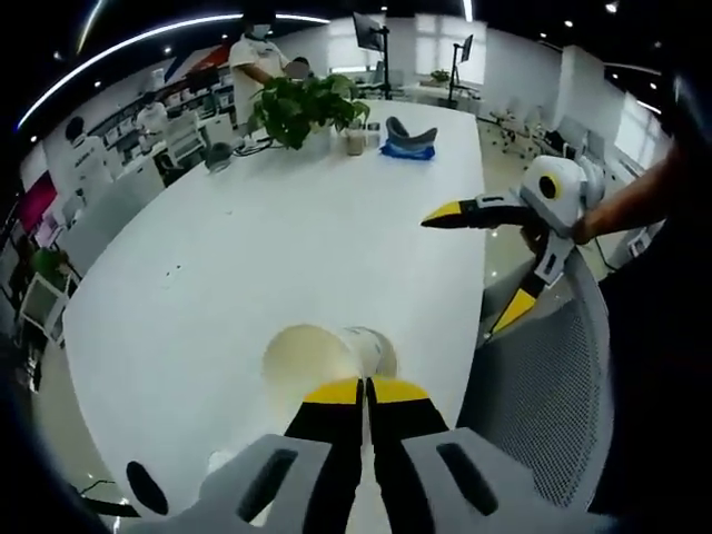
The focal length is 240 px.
Out of the surface at (366,299) and the surface at (500,319), the one further from the camera is the surface at (366,299).
Of the surface at (518,110) and the surface at (176,228), the one farther from the camera is the surface at (518,110).
From the viewpoint of this photo, the surface at (551,233) is 19 cm away.
From where the picture was taken, the surface at (515,248) is about 152 cm away.
From the lens, the surface at (450,122) is about 110 cm away.
